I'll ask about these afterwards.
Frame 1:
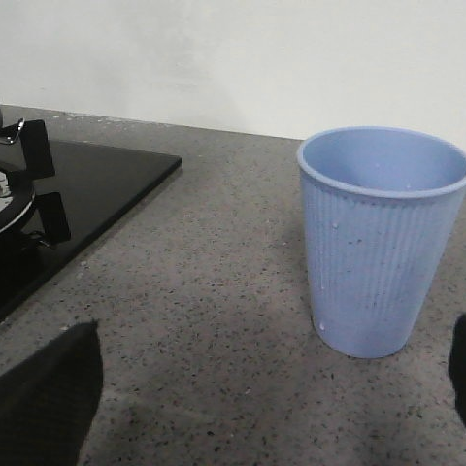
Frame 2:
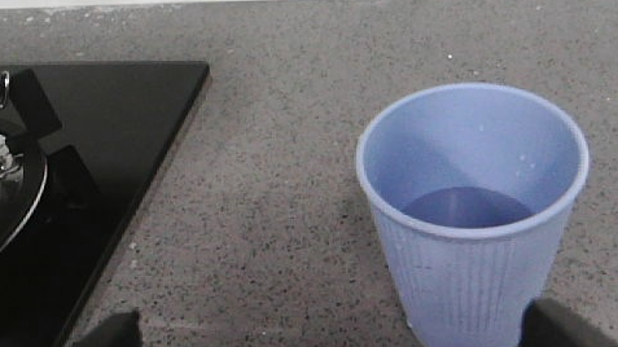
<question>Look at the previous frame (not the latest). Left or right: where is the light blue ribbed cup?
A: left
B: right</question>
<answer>B</answer>
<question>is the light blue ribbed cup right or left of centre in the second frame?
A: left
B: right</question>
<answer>B</answer>
